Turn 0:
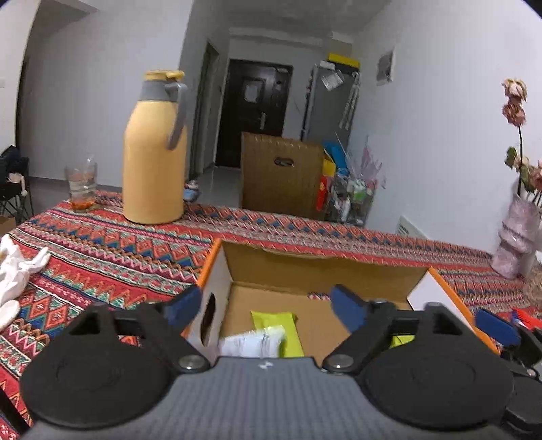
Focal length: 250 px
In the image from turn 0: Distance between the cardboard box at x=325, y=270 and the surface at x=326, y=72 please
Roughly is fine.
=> 2.9m.
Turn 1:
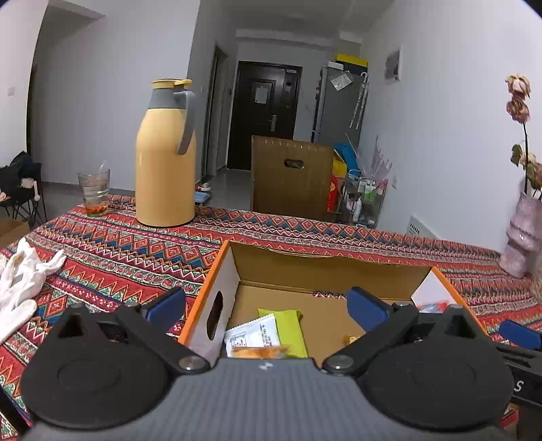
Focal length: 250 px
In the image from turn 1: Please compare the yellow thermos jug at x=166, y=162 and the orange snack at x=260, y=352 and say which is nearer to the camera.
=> The orange snack.
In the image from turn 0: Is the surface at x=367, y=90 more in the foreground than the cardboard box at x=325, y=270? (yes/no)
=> No.
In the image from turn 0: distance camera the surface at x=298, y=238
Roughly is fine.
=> 0.5m.
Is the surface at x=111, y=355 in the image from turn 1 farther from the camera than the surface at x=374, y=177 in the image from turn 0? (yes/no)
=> No.
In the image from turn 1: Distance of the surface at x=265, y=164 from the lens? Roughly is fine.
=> 1.1m.
